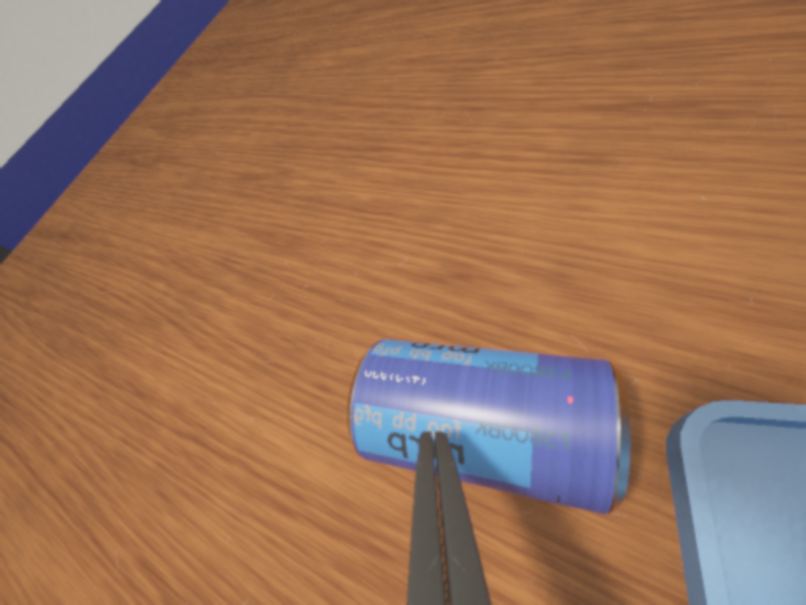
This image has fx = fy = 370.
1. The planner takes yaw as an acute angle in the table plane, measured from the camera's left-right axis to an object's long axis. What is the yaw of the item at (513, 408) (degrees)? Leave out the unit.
12
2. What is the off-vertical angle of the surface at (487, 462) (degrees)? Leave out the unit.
45
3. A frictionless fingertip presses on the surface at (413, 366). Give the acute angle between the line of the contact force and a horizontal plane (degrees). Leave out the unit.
67
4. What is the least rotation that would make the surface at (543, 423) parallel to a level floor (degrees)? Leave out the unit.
8
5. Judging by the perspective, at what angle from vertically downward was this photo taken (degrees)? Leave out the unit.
32
